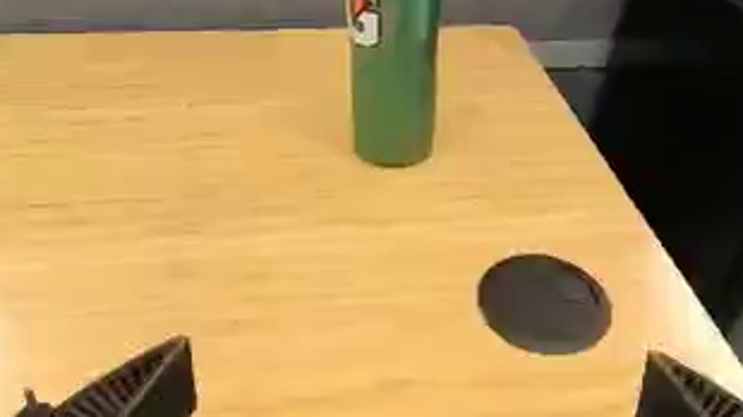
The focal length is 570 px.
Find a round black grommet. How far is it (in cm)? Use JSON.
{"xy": [542, 307], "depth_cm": 41.2}
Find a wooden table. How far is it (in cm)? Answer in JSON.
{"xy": [61, 212], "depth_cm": 46.9}
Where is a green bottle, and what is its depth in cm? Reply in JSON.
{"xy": [394, 65], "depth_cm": 46.5}
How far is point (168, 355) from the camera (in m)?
0.165
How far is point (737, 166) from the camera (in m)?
0.597
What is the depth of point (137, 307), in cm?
39.9
